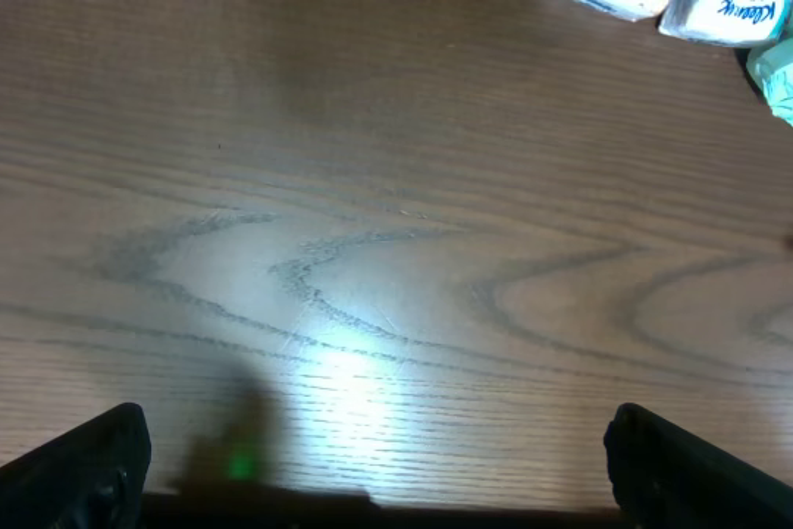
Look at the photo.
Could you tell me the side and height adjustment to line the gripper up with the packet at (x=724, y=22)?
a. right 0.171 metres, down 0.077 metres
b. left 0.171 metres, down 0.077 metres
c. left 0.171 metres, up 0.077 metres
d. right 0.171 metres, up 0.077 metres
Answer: d
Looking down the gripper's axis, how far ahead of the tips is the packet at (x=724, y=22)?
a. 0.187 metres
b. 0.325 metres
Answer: a
